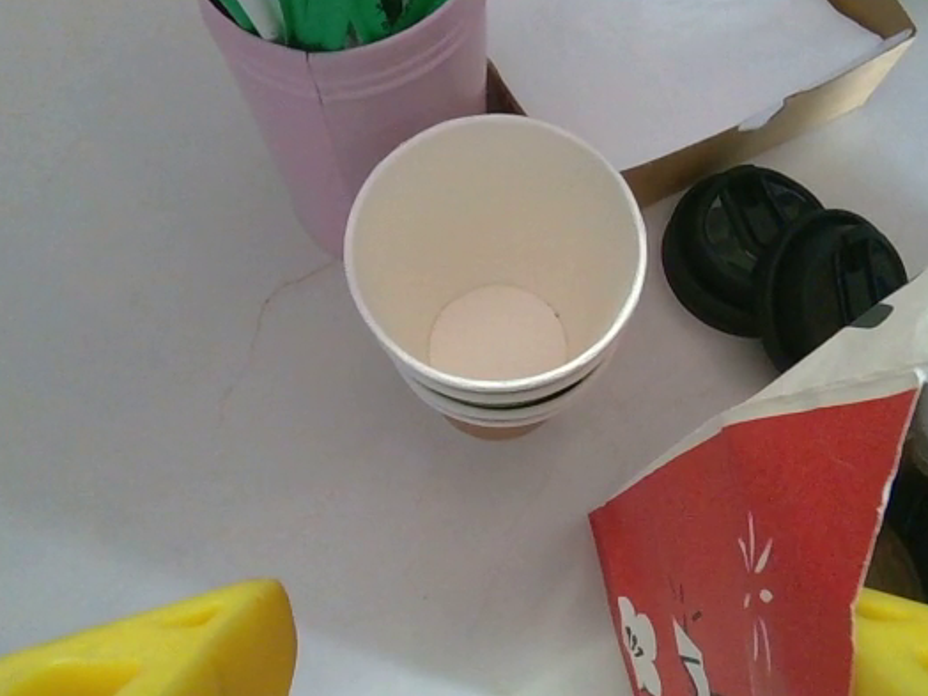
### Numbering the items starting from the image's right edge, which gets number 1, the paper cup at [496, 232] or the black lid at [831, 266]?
the black lid

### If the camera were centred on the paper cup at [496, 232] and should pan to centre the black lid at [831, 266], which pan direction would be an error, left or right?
left

